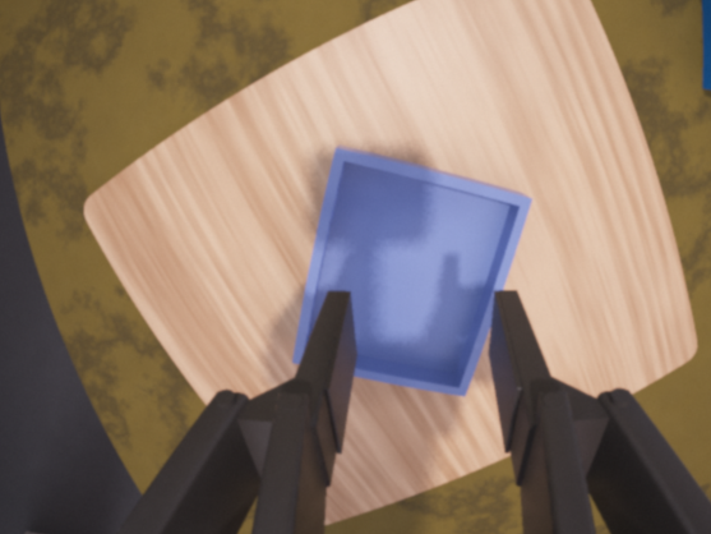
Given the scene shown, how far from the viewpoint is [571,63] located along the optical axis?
20.3 centimetres

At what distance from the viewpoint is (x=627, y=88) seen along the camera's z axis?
0.206 metres

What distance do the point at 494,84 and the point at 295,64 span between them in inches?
3.84

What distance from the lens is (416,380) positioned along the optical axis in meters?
0.243

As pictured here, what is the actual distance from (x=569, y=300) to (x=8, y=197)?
55.20 inches

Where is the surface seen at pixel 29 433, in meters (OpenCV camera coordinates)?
(-1.186, 0.588, 1.350)

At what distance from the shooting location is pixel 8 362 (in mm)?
1255

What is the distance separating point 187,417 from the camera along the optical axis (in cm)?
28.6

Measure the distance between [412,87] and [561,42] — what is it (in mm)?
79

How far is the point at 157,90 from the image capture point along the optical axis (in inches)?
8.74

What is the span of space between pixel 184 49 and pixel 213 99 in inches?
1.26

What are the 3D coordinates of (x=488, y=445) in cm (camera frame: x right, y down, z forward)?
(8.2, 11.5, 27.8)

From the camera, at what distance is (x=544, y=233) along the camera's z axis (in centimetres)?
23.2

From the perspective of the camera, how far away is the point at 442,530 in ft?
1.016
